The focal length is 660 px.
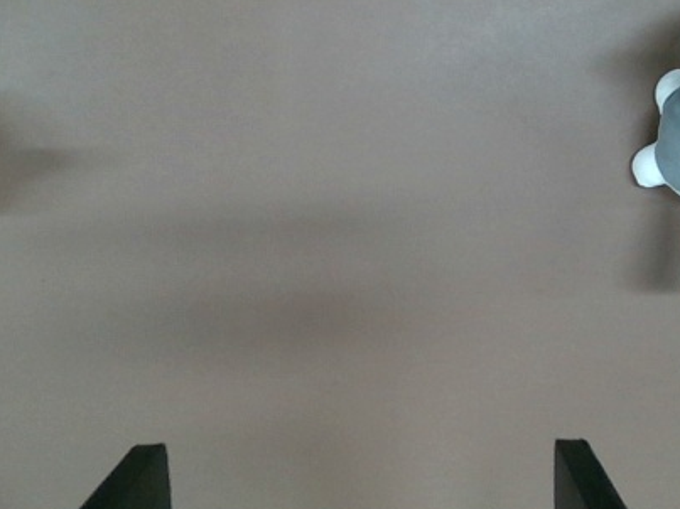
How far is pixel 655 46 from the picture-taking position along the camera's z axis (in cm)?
56.9

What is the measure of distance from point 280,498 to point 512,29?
0.534 metres

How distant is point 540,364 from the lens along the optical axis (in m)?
0.653

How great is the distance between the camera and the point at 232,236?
0.657 m

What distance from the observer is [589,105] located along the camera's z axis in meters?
0.588

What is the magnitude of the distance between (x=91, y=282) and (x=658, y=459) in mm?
610

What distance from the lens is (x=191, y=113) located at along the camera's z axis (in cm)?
63.3

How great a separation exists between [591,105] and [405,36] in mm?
187

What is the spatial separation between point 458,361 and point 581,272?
153 mm

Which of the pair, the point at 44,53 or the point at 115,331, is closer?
the point at 44,53

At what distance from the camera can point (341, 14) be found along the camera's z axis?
1.954ft

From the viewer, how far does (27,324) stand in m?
0.702

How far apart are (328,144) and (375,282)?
14.4 centimetres

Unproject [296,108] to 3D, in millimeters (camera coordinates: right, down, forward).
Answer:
(-41, -139, 621)

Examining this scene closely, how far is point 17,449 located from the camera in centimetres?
73.6

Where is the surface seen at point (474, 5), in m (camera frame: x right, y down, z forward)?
(0.124, -0.230, 0.580)

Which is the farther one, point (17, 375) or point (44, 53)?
point (17, 375)

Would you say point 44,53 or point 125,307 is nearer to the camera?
point 44,53

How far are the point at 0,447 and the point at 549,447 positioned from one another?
1.894 feet

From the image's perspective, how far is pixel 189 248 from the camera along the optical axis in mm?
664

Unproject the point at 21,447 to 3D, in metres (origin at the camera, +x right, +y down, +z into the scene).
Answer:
(-0.334, 0.203, 0.735)
